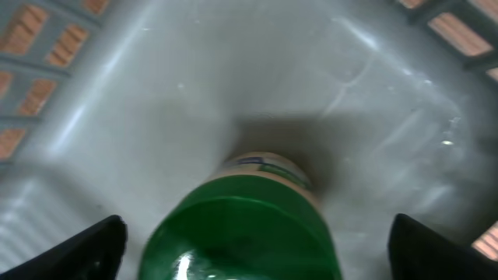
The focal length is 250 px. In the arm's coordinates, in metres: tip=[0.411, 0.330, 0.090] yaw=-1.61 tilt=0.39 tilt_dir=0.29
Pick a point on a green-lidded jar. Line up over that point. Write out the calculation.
Green-lidded jar: at (244, 230)
Spot straight below the gripper: (247, 230)
Offset right in the picture ≈ 0.002 m
Offset up in the picture ≈ 0.008 m
Picture right, in the arm's axes = (cos(yaw), sin(yaw)) = (cos(-1.61), sin(-1.61)) = (-0.039, -0.999)
Picture up, in the arm's axes = (-sin(yaw), cos(yaw)) = (0.999, -0.039)
Move = offset right × picture right + offset up × picture up = 0.002 × (-0.039, -0.999) + 0.008 × (0.999, -0.039) = (0.008, -0.002) m
Target = tip + move = (0.411, 0.330) + (0.008, -0.002) = (0.419, 0.328) m
Length of the move = √(0.008² + (-0.002)²) = 0.008 m
Already lined up (within 0.02 m)? 0.008 < 0.02, so yes
